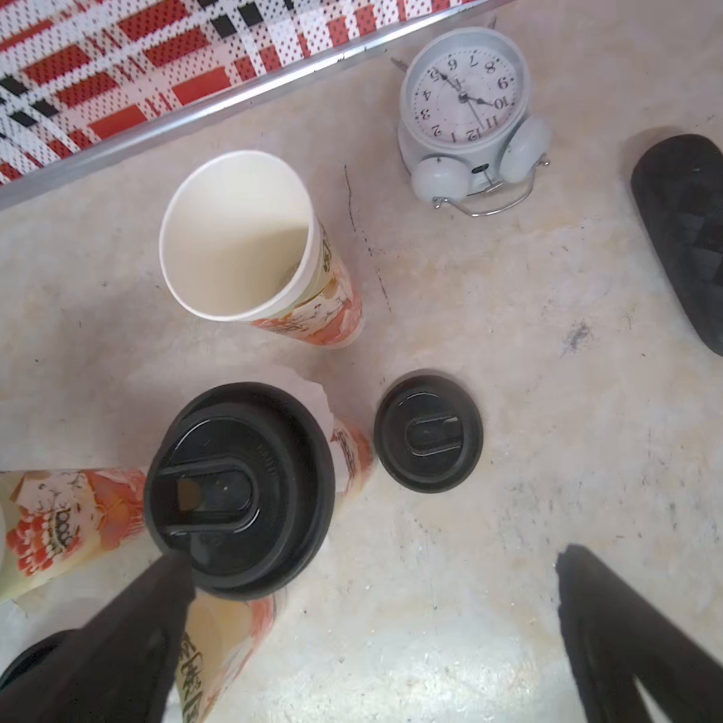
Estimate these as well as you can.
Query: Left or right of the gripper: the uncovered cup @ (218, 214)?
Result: left
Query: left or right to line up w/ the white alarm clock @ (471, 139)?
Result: right
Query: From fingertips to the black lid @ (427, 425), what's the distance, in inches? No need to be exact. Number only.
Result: 9
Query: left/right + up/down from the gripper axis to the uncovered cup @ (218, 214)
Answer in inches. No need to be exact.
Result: 4 to the left, 2 up
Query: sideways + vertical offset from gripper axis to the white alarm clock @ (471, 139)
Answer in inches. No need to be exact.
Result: 3 to the right, 3 up
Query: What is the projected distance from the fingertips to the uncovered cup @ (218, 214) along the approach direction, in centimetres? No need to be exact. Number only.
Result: 18
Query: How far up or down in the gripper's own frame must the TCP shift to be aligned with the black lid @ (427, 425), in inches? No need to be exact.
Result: 4 down
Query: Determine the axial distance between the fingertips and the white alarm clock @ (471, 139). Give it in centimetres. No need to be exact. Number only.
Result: 30
